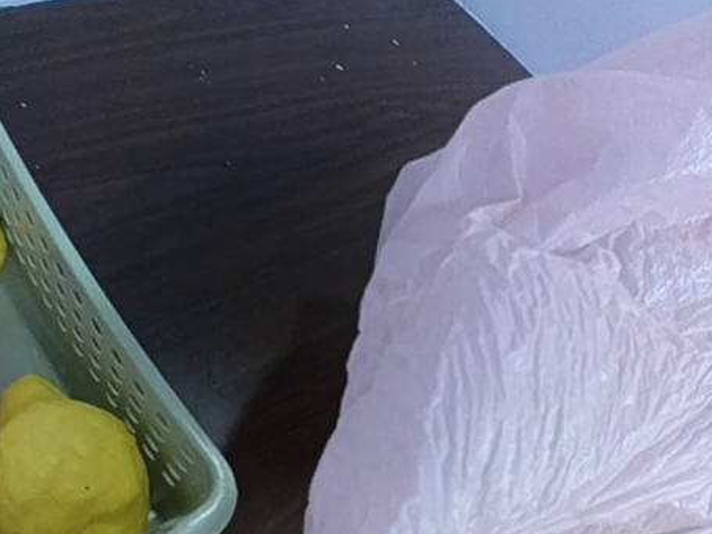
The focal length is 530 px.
what is distance of pixel column 143, row 223 to the camera
In centimetres, please.
29.8 cm

How far do you reckon pixel column 379, row 14 is from pixel column 341, row 68, in centimetres?
15.4 cm

Find the depth of pixel column 431, row 60. In centimetres, please.
55.8 cm

How far does pixel column 431, row 60 sit from pixel column 499, row 85, in centimetres?
9.7 cm

